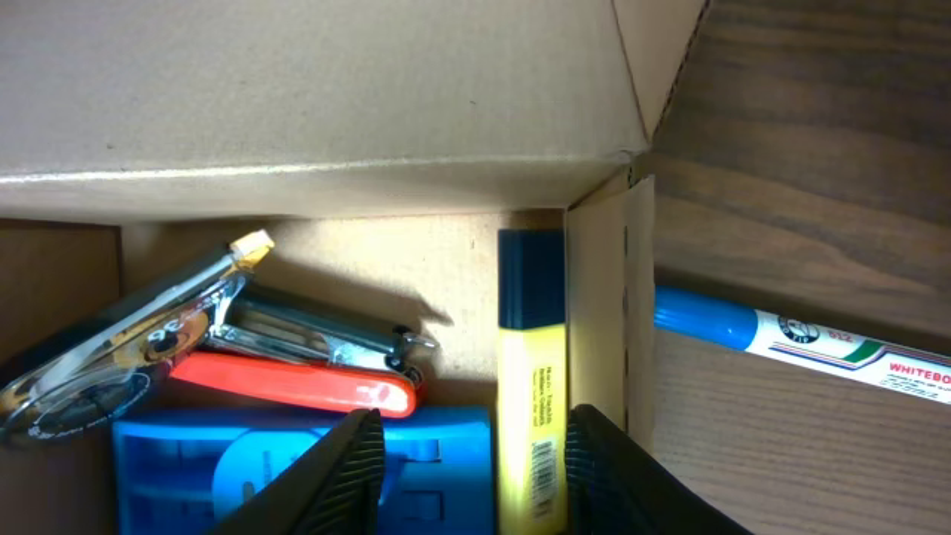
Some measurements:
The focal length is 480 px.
### From the TCP, which is closer: the yellow highlighter @ x=532, y=401 or the blue pen @ x=899, y=369?
the yellow highlighter

